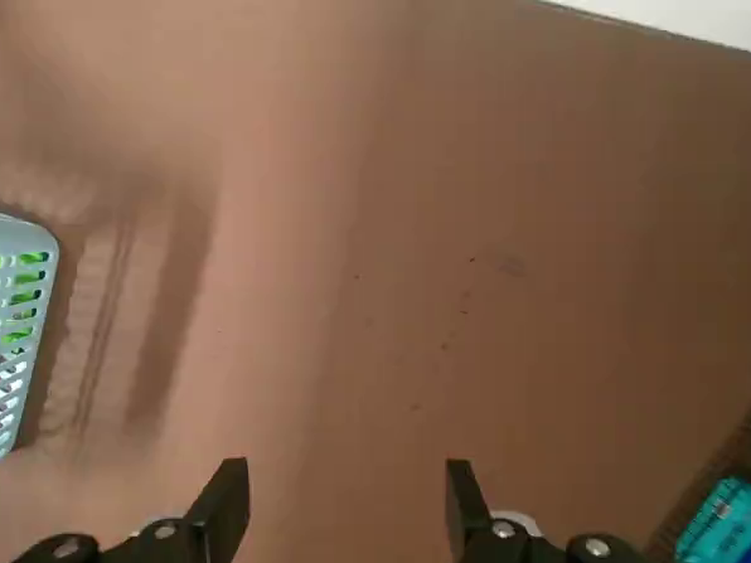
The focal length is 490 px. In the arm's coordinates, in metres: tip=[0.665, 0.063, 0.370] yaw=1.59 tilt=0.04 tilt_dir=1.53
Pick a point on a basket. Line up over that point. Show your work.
Basket: pixel (14, 252)
Where the gripper would land: (354, 315)
Gap right in the picture ≈ -0.285 m
Gap up in the picture ≈ 0.071 m
Picture right, in the arm's axes = (cos(yaw), sin(yaw)) = (cos(1.59), sin(1.59)) = (-0.019, 1.000)
Picture up, in the arm's axes = (-sin(yaw), cos(yaw)) = (-1.000, -0.019)
Move = gap right · picture right + gap up · picture up = -0.285 · (-0.019, 1.000) + 0.071 · (-1.000, -0.019) = (-0.066, -0.286) m
Target = tip + move = (0.665, 0.063) + (-0.066, -0.286) = (0.599, -0.223) m
Distance to move = √((-0.066)² + (-0.286)²) = 0.294 m
Lined up before moving (within 0.02 m)? 0.294 ≥ 0.02, so no
